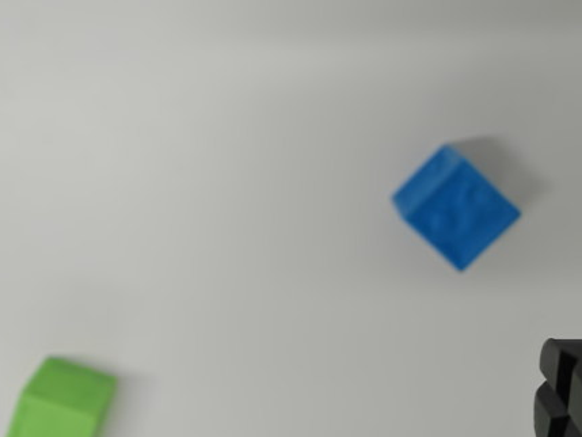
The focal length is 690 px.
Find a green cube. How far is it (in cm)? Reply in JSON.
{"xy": [57, 420], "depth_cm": 43.8}
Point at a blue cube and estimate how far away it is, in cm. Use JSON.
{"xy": [456, 206], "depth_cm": 40.7}
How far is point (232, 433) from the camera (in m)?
0.505
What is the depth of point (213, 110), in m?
0.449
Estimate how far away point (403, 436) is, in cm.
49.9
